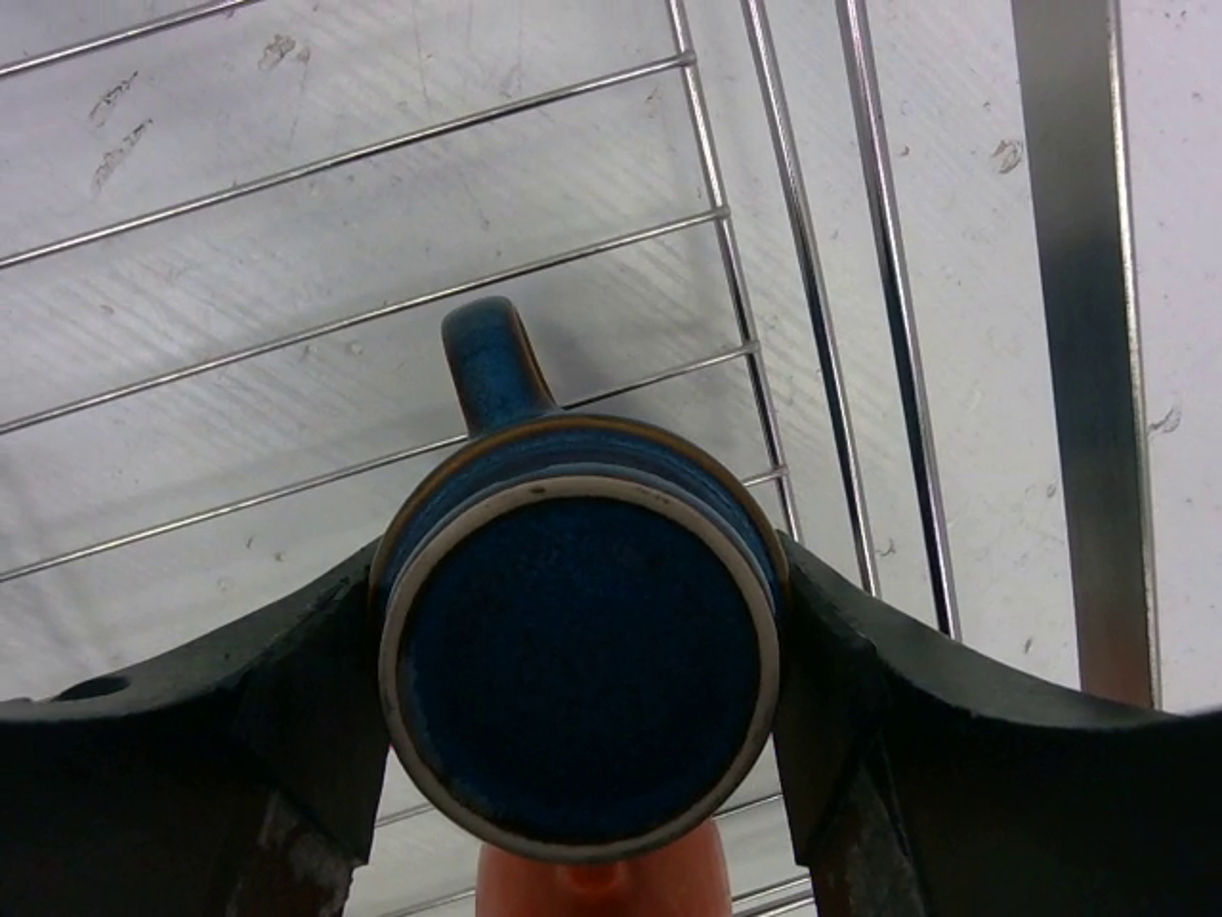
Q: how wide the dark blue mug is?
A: 5.7 centimeters
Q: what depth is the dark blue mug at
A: 9.5 centimeters
